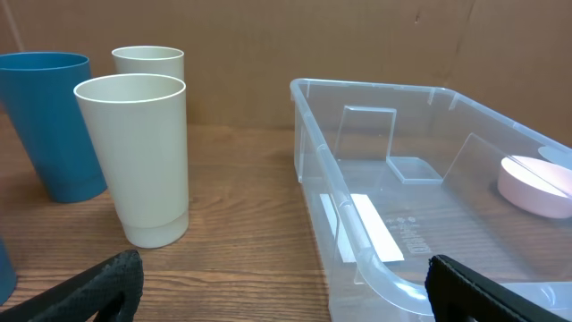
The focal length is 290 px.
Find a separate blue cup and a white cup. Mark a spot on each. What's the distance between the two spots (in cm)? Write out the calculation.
Separate blue cup: pixel (40, 75), depth ~ 27.8 cm
White cup: pixel (131, 103), depth ~ 22.3 cm
Offset across the image ~ 12.5 cm
Depth offset = 27.8 - 22.3 = 5.5 cm
Distance = sqrt(offset across the image**2 + depth offset**2) = sqrt(12.5**2 + 5.5**2) = 13.7 cm
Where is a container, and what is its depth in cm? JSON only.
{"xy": [404, 147], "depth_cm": 51.4}
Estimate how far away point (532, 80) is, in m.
0.60
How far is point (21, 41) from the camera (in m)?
0.51
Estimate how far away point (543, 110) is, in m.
0.64
